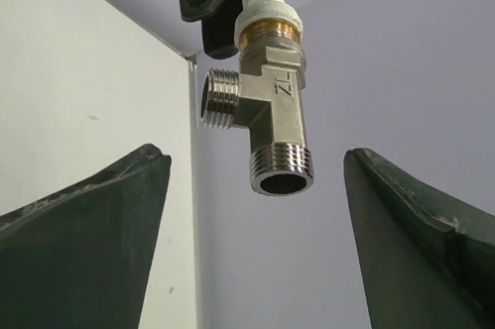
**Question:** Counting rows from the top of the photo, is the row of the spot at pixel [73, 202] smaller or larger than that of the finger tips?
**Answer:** larger

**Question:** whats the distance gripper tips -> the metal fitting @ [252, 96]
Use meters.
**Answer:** 0.020

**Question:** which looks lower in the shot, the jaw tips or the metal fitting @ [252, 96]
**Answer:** the jaw tips

